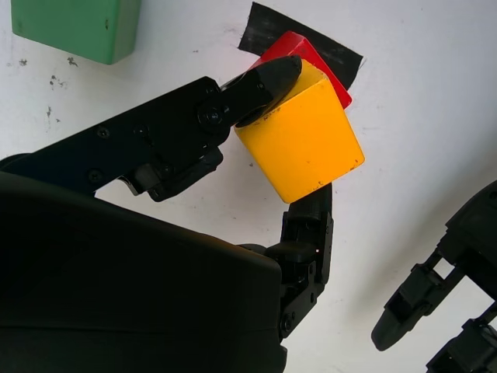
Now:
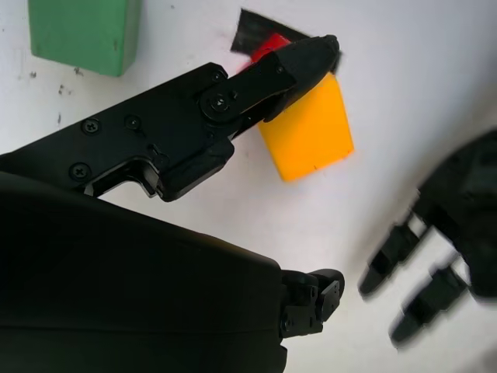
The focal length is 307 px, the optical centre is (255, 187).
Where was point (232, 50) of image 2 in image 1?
[241, 47]
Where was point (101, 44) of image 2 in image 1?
[89, 22]
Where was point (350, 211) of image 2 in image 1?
[365, 239]
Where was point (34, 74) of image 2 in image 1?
[24, 62]
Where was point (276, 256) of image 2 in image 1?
hidden
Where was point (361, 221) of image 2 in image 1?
[377, 252]
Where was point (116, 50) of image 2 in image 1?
[105, 31]
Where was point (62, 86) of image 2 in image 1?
[54, 77]
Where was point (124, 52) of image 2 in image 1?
[115, 34]
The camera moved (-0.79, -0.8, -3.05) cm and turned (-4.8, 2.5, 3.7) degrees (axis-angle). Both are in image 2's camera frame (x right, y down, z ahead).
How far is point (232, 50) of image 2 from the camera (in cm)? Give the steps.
In image 1: (241, 47)
Lens distortion: small
Without the rotation = (241, 47) rotated by (4.8, -2.5, -3.7) degrees = (216, 16)
Shift in y = 16 - 50 = -34 px
Pixels from centre = 16 - 187 = -171 px
Depth = (focal length * move down - pixels from centre * move ahead) / shift = (307 * (-0.8) - (-171) * (-3.05)) / (-34) = (-245.6 - 521.55) / (-34) = -767.15 / (-34) = 22.6 cm
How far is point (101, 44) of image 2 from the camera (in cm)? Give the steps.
In image 1: (89, 22)
Lens distortion: small
Without the rotation = (89, 22) rotated by (4.8, -2.5, -3.7) degrees = (50, -5)
Shift in x = 50 - 101 = -51 px
Pixels from centre = 50 - 255 = -205 px
Depth = (focal length * move right - pixels from centre * move ahead) / shift = (307 * (-0.79) - (-205) * (-3.05)) / (-51) = (-242.53 - 625.25) / (-51) = -867.78 / (-51) = 17.0 cm
